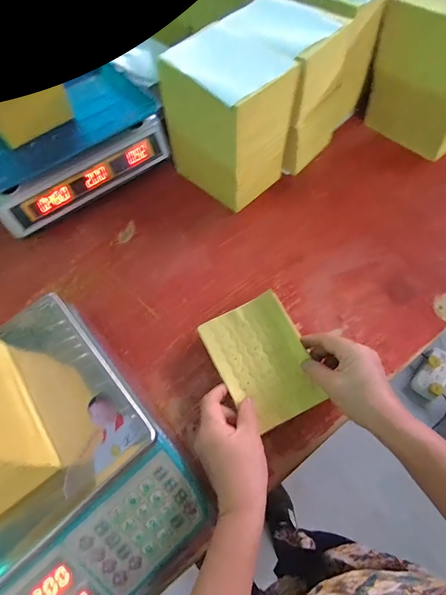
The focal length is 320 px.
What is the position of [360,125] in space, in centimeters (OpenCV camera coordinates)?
(25.6, -32.0, 60.4)

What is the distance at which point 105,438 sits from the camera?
1.070 ft

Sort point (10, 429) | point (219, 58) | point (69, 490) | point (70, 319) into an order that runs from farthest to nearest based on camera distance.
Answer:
point (219, 58)
point (70, 319)
point (69, 490)
point (10, 429)

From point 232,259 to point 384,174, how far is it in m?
0.322

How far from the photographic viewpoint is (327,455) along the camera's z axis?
124.2 centimetres

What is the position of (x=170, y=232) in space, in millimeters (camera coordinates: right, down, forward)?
(-91, -115, 569)

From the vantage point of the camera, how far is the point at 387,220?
0.558 meters

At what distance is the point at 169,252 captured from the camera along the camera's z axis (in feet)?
1.795

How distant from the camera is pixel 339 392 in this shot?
13.90 inches

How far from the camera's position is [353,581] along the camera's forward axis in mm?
281

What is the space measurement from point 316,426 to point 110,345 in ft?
0.988

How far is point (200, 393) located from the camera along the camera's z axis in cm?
44.0

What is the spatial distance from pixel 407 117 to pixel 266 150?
31.9 cm

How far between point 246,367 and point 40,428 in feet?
0.788

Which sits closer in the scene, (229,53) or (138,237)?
(229,53)

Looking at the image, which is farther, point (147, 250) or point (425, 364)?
point (425, 364)

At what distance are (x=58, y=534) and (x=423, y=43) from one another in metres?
0.814

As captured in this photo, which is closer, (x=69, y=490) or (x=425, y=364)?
(x=69, y=490)

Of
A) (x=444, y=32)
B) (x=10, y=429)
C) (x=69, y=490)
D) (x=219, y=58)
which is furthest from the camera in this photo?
(x=444, y=32)

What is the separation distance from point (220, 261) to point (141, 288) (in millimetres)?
134

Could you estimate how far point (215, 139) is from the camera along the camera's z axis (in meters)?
0.465

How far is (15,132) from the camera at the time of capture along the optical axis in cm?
53.0

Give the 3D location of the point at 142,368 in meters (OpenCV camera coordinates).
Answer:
(-0.112, 0.099, 0.451)
